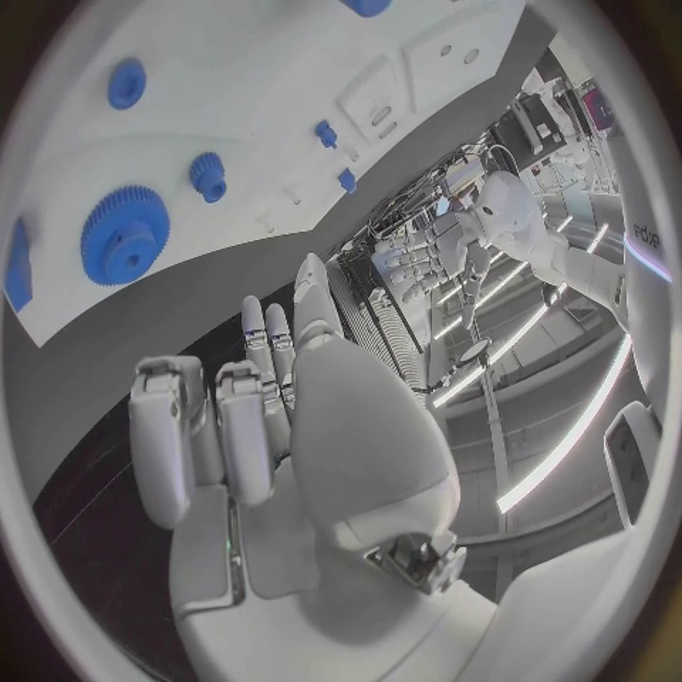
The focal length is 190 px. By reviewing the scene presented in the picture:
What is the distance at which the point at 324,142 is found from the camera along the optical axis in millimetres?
128

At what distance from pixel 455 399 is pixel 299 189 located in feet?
12.667

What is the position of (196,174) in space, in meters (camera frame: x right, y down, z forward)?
(-0.081, -0.079, 0.079)

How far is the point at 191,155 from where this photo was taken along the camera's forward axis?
72 millimetres

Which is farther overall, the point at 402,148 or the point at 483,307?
the point at 483,307

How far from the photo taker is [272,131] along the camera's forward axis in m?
0.100

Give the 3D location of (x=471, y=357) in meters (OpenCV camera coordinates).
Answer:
(0.610, 0.060, 0.733)

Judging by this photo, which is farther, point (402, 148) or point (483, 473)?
point (483, 473)

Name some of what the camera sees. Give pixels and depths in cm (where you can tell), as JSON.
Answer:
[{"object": "smaller gear", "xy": [208, 174], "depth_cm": 8.2}, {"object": "blue gear", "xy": [125, 236]}]

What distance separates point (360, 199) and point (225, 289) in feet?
1.021

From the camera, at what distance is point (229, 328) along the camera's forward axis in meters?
0.709

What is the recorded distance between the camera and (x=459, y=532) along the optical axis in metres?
1.698

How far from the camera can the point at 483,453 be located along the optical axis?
2.169m

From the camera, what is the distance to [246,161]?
108mm

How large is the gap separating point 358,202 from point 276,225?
0.244 meters

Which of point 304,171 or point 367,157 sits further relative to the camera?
point 367,157

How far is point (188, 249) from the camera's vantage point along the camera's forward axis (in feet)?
0.447

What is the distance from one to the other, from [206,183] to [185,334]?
28.8 centimetres
